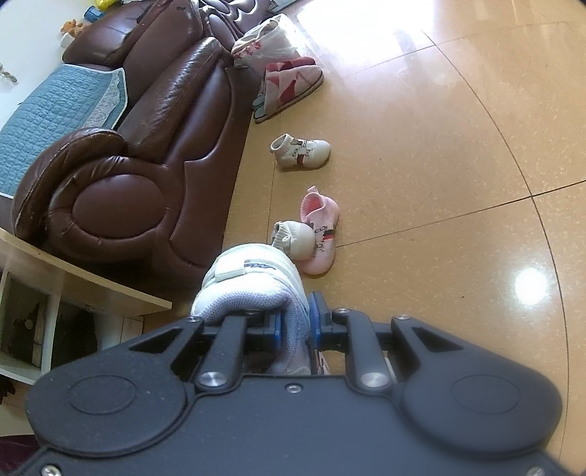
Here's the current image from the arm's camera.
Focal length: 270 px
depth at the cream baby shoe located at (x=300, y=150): 531 mm
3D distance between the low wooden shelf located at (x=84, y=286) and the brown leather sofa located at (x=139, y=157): 284 mm
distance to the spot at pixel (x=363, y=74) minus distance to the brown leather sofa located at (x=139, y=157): 124 mm
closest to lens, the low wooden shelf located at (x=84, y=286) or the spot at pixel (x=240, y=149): the low wooden shelf located at (x=84, y=286)
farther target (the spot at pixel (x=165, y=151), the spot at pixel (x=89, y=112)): the spot at pixel (x=89, y=112)
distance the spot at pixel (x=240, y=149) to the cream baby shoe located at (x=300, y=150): 283 mm
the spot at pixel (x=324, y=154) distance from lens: 521 mm
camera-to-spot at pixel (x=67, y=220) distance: 329 mm
